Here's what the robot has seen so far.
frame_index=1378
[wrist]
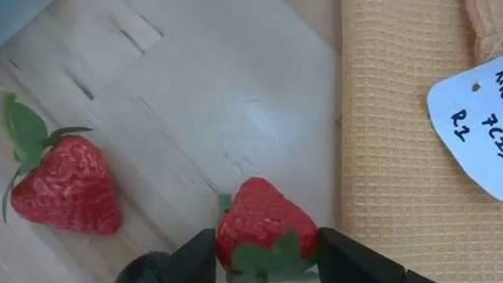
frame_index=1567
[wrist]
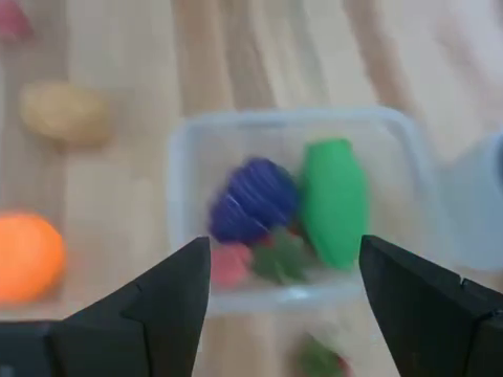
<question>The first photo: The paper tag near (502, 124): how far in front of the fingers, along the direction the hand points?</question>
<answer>roughly 25mm</answer>
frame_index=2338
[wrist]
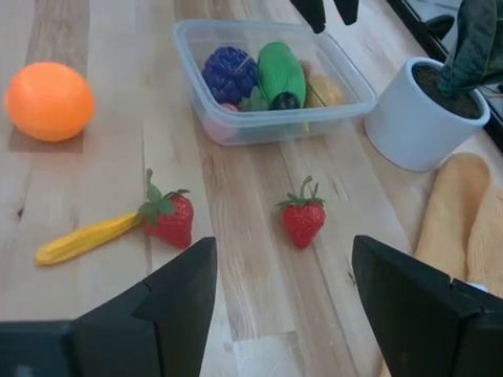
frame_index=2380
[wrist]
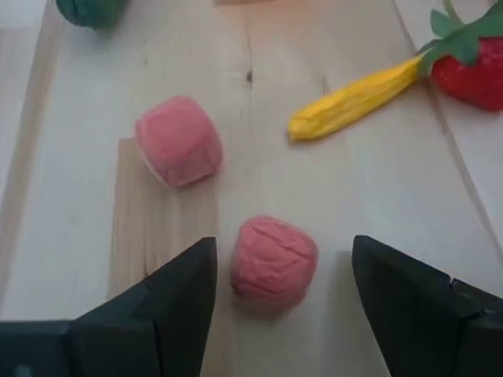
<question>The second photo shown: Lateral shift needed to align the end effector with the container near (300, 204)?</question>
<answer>right by 20mm</answer>
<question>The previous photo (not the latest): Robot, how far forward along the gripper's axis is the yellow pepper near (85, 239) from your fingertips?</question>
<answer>roughly 87mm</answer>
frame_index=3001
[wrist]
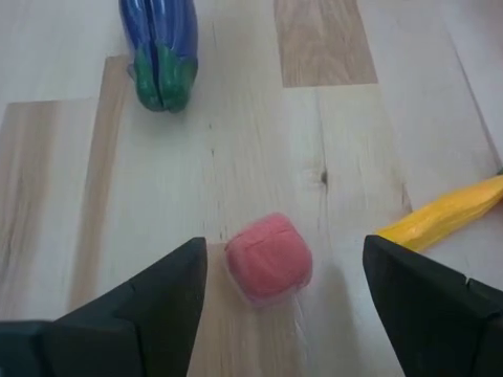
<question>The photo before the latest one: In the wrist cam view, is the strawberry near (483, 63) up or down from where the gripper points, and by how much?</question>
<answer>up by 56mm</answer>
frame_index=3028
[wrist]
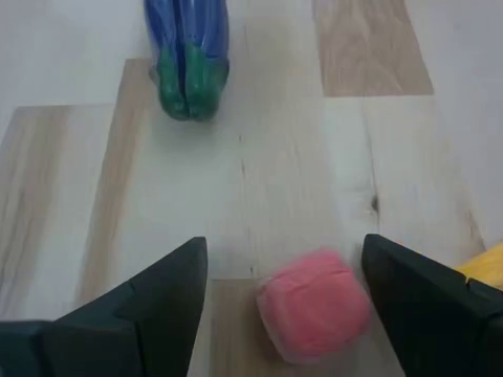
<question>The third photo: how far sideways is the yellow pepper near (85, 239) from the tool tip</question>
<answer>left by 114mm</answer>
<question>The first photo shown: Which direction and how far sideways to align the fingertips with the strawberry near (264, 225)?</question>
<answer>left by 2mm</answer>
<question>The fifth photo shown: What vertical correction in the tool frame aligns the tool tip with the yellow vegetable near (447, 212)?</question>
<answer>up by 4mm</answer>
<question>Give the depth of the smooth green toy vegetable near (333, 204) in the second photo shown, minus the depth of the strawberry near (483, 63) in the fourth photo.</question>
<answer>100mm</answer>
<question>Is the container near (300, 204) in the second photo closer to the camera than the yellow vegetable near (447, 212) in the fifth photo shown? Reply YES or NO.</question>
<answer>NO</answer>
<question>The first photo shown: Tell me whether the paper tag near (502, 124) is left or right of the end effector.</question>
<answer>right</answer>
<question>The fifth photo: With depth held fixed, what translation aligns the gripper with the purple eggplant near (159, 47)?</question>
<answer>left by 49mm / up by 62mm</answer>
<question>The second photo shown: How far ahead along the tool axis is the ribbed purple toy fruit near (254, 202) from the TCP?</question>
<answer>roughly 99mm</answer>
